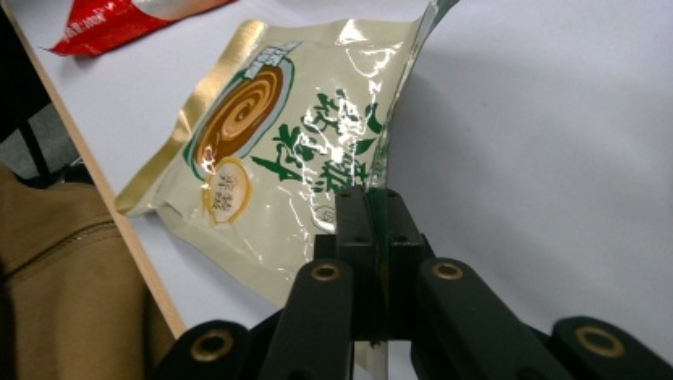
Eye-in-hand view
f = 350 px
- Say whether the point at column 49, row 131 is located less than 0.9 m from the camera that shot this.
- No
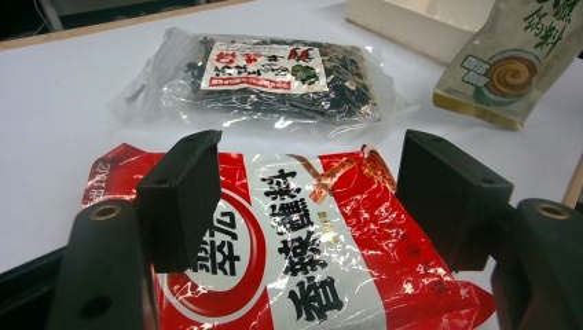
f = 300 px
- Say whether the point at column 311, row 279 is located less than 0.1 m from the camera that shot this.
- No
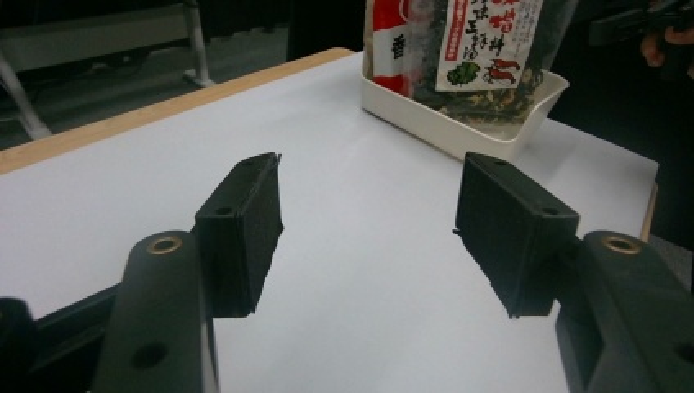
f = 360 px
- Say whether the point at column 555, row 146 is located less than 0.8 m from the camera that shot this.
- Yes
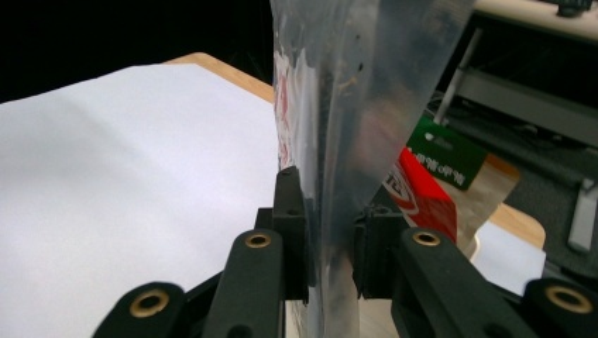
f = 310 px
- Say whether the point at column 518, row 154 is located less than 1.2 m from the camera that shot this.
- No
